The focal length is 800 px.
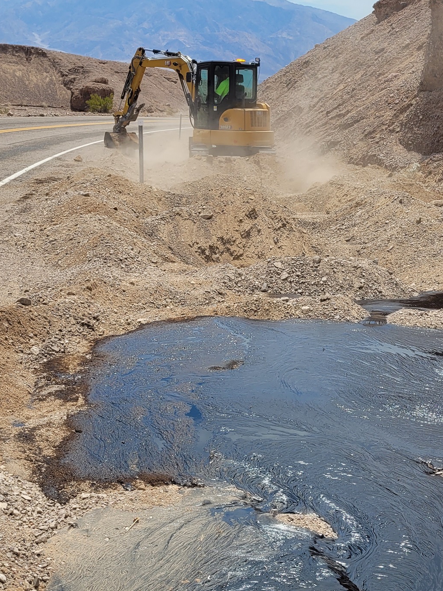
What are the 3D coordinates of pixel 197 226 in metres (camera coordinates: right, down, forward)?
(-0.38, -1.11, 12.82)

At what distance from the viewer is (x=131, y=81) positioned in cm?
1924

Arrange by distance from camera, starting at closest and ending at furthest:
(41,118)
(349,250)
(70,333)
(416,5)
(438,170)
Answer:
1. (70,333)
2. (349,250)
3. (438,170)
4. (416,5)
5. (41,118)

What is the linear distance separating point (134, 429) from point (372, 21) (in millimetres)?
26548

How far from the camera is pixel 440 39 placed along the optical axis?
2028 cm

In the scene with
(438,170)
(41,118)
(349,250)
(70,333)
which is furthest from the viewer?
(41,118)

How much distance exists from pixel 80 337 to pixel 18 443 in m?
2.45

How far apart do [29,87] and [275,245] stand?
42354 millimetres

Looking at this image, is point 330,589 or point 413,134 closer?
point 330,589

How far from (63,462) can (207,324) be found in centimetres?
358

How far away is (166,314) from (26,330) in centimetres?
185

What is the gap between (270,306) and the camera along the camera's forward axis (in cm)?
966

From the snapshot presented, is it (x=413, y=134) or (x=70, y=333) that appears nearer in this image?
(x=70, y=333)

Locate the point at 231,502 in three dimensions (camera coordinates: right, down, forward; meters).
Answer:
(0.07, 1.39, 5.38)

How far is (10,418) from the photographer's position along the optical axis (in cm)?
629

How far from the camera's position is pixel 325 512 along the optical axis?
17.4 ft

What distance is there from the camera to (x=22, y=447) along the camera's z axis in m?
5.84

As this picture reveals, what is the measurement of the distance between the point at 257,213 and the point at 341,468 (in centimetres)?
771

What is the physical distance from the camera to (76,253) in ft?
34.0

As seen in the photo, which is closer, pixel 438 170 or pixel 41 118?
pixel 438 170

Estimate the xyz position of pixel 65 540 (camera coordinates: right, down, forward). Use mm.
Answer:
(-931, 1463, 4812)

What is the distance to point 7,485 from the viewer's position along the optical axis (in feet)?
16.8

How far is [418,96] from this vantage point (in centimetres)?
2069
